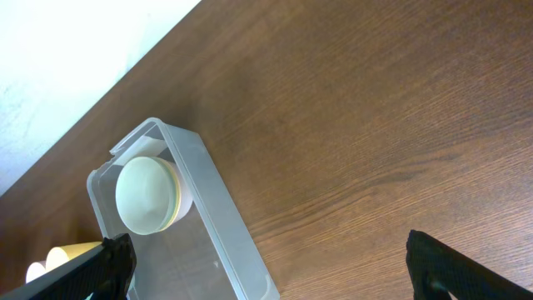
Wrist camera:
The distance from the gripper fingertips to the container at (201, 262) is what? Answer: I'd put it at 40.1 cm.
